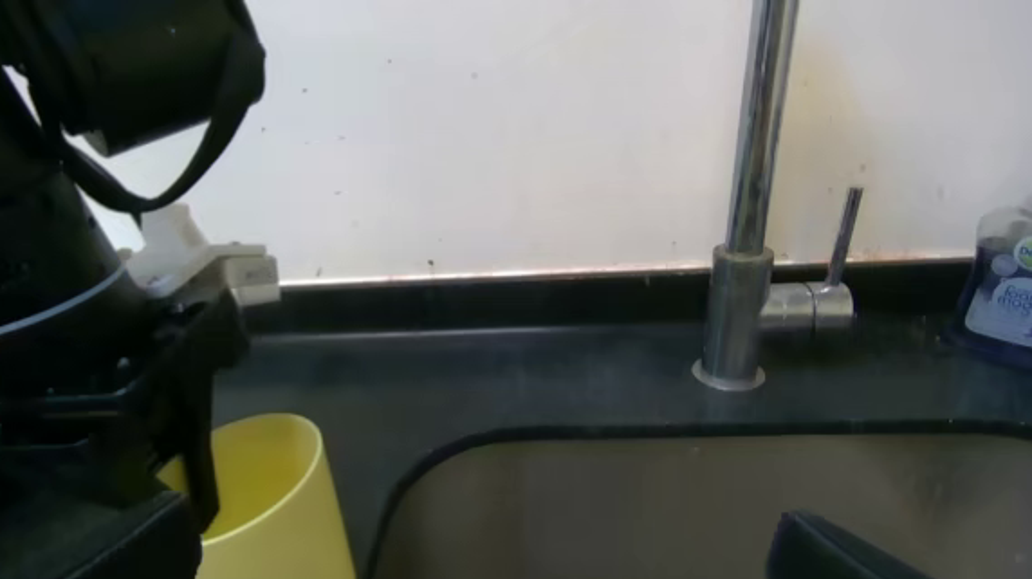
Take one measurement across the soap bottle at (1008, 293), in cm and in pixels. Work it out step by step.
Real size ≈ 10.5 cm
Edge pixels: (1008, 208), (1008, 363)
Size in the image = 363 - 208 = 155 px
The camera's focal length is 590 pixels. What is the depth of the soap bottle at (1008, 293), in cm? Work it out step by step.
Distance = focal length * real size / size in the image = 590 * 10.5 / 155 = 40.0 cm
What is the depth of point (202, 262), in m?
0.240
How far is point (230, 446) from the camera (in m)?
0.248
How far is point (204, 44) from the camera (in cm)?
17.5
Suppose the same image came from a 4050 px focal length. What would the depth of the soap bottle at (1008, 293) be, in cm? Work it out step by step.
Distance = focal length * real size / size in the image = 4050 * 10.5 / 155 = 274.4 cm
